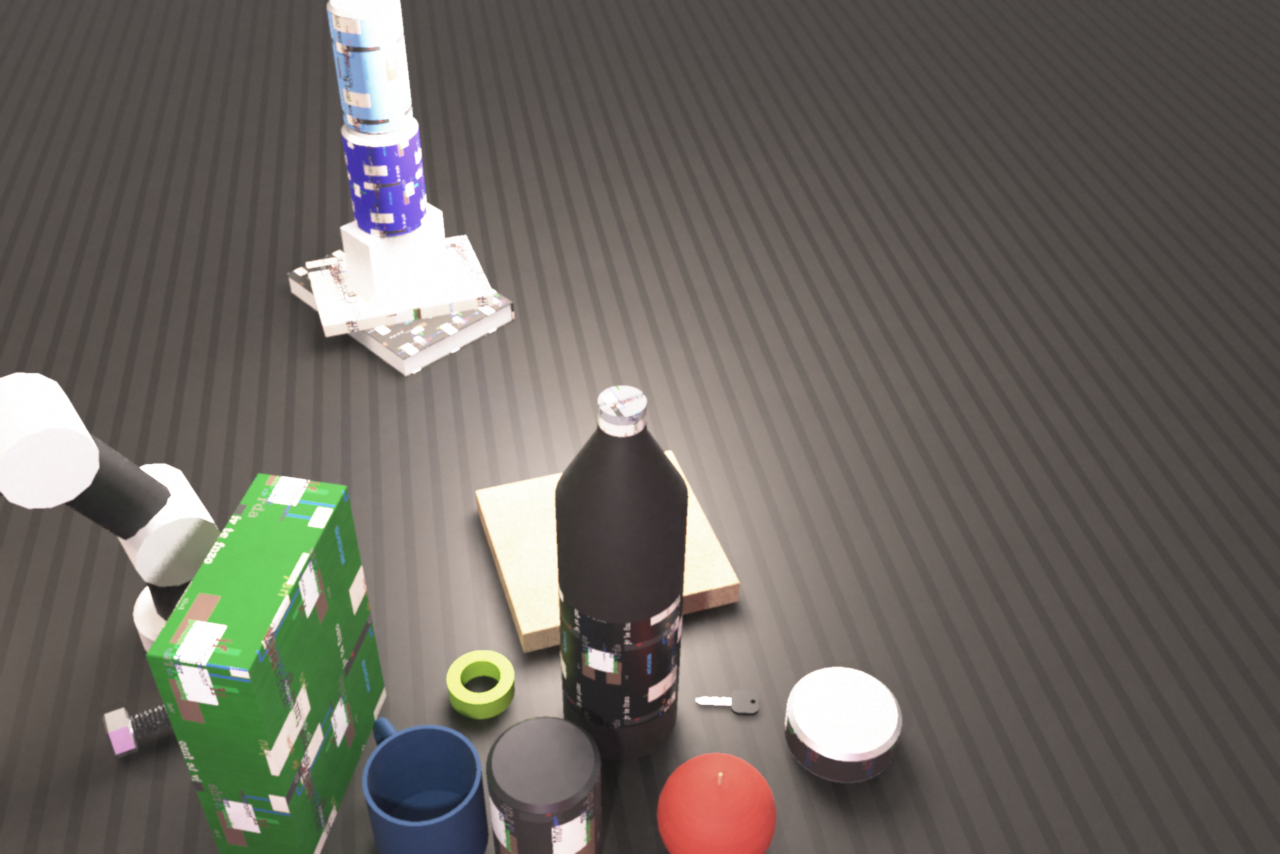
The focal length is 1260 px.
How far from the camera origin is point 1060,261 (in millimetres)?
1472

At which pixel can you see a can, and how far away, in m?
(545, 789), 0.796 m

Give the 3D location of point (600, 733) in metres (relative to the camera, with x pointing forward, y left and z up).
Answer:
(0.925, 0.029, -0.225)

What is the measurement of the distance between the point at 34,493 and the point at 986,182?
1.20m

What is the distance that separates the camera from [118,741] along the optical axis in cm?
92.1

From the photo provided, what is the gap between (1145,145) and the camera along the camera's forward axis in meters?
1.69

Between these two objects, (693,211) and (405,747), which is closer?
(405,747)

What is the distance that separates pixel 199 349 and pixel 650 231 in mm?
533

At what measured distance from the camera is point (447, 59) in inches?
73.48

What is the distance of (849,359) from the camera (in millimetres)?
1323

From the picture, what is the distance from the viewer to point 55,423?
82.2 cm

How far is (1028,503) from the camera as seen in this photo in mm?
1160

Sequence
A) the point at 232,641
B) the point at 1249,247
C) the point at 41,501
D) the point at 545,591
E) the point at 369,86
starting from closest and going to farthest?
the point at 232,641, the point at 41,501, the point at 545,591, the point at 369,86, the point at 1249,247

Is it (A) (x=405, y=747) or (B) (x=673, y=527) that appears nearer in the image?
(B) (x=673, y=527)

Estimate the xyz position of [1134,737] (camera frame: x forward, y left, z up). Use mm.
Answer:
(965, -378, -238)

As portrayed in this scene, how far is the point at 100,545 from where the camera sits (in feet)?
3.62

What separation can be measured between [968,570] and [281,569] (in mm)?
598

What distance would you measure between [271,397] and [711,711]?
56.8 cm
